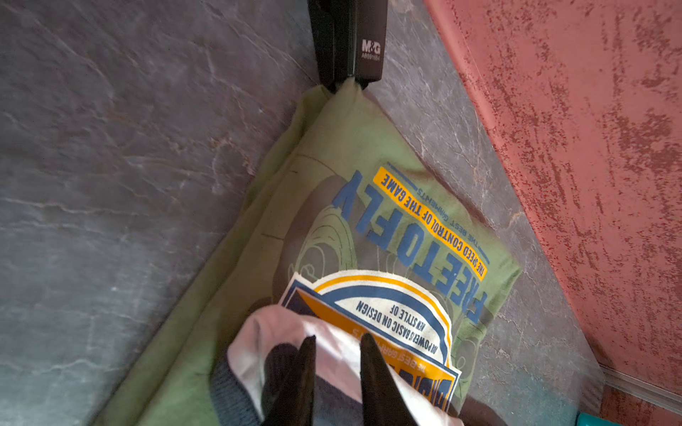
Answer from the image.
What planar move lines the claw up with the black stapler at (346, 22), no forward motion? A rough figure will do.
Just 0.01 m to the right and 0.11 m up.

How far in front of the end effector tip, along its axis, is the black stapler? A rough figure will do.
Approximately 0.09 m.

